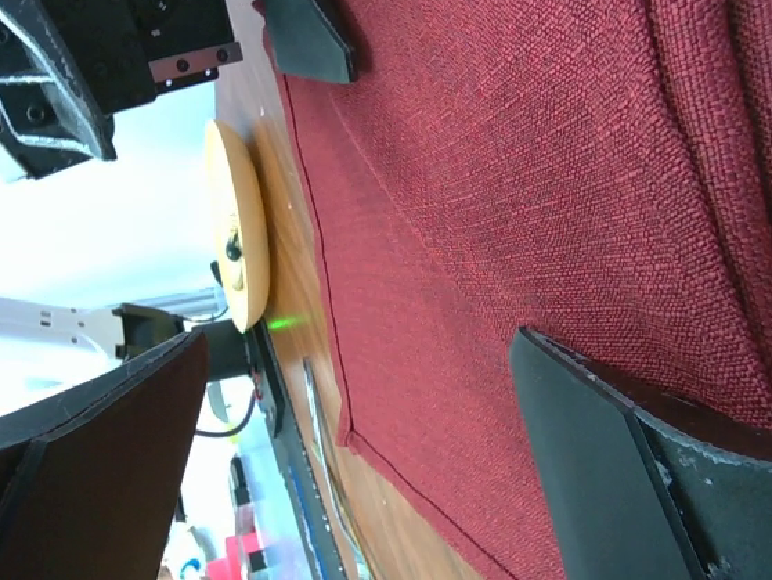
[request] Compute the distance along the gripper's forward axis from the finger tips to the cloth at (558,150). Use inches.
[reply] about 0.7 inches
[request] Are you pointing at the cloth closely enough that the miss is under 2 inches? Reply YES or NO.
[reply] NO
